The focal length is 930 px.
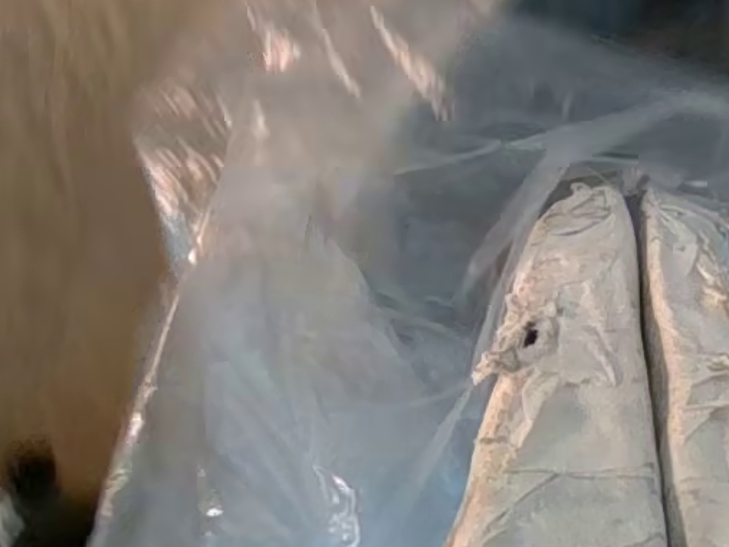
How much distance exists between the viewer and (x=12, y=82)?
0.58m

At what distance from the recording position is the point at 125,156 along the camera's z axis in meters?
0.56

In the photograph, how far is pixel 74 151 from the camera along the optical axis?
576 millimetres

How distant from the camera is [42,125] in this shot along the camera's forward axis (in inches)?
22.91

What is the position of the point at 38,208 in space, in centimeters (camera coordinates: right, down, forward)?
(-18.8, -3.9, 59.8)

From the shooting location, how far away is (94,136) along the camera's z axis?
1.859ft

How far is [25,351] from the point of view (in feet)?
2.08

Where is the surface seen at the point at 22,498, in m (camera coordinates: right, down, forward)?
(-0.157, 0.106, 0.476)

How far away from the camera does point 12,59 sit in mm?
580

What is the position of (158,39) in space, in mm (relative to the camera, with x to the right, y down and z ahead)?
(-107, -126, 533)

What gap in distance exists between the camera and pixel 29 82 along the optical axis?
57.9 centimetres

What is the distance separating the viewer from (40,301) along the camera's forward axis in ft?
2.02
